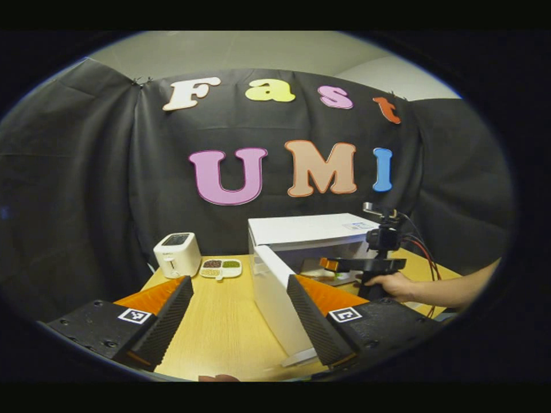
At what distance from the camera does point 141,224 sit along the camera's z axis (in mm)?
643

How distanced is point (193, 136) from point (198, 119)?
0.085 meters

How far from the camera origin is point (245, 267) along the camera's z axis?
0.693m

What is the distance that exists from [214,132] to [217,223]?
1.400ft

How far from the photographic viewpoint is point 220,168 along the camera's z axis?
0.682 metres

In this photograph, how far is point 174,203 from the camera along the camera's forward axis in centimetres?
67.8

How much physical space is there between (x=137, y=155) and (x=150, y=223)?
35.4 centimetres

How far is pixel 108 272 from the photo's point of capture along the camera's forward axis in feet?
1.472

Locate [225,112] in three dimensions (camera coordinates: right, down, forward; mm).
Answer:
(-180, -428, 617)

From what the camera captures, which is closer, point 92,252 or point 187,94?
point 92,252

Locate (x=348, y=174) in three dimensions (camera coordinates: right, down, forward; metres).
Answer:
(0.342, -0.164, 0.789)

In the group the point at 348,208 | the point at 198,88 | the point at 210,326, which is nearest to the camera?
the point at 210,326

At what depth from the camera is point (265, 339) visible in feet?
1.037

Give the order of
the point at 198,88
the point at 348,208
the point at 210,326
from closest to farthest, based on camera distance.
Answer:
the point at 210,326
the point at 198,88
the point at 348,208

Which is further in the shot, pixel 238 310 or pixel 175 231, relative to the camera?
pixel 175 231

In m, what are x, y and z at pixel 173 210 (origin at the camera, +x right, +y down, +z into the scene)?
(-0.425, 0.016, 0.684)

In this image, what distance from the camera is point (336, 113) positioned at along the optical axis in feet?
2.322

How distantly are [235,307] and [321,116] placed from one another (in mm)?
872

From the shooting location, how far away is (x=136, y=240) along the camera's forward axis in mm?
642

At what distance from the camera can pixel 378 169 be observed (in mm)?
806

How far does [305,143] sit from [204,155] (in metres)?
0.410

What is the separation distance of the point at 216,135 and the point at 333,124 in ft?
1.671
